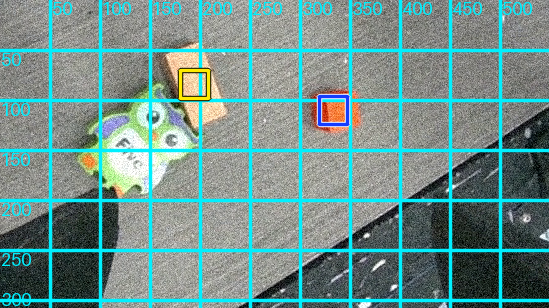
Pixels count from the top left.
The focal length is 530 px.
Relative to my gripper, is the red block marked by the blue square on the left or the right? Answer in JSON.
{"answer": "right"}

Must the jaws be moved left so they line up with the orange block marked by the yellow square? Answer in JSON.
{"answer": true}

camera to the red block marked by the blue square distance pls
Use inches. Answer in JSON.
{"answer_in": 14.8}

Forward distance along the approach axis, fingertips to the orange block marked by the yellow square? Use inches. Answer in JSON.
{"answer_in": 6.2}

